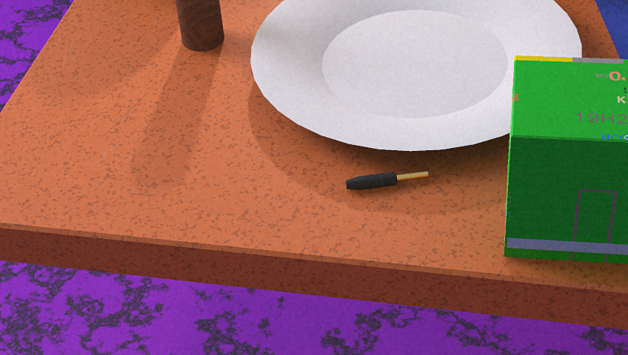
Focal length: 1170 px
Estimate how far from the lens the plug at (383, 180) is. Answer in centimeters. Leave out the unit.
=> 61.9
Tell me the distance from the camera to the plate at (403, 66). Answer in centimeters. Leave out the unit.
=> 69.8
As seen in the photo, which lies farther from the camera: pixel (4, 325) or pixel (198, 119)?
=> pixel (4, 325)
is pixel (555, 139) behind pixel (429, 36) depth-wise
Write 1 for yes and 0 for no.
=> 0
Depth ordering question: pixel (261, 43) in front of pixel (453, 259) relative to the camera? Write 1 for yes and 0 for no.
=> 0
Is the separation between pixel (486, 129) and the camera under 99 cm? Write 1 for yes and 0 for no.
=> 1
